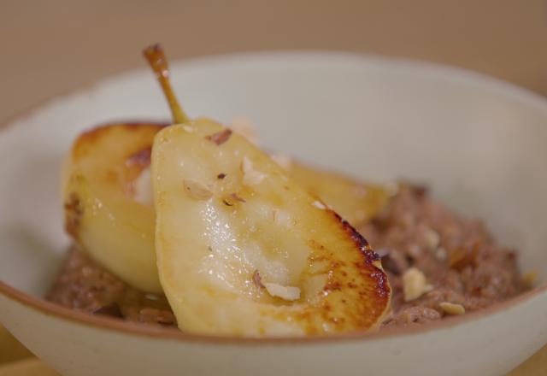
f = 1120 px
- Estimate how far from the lens the chopped hazelnut piece located at [283, 291] is.
- About 0.297 metres
- i need the depth for the pear half with stem located at [252, 240]
- About 0.309 metres
- Along the viewing direction, how far away is the pear stem located at [164, 80]?
- About 0.343 metres
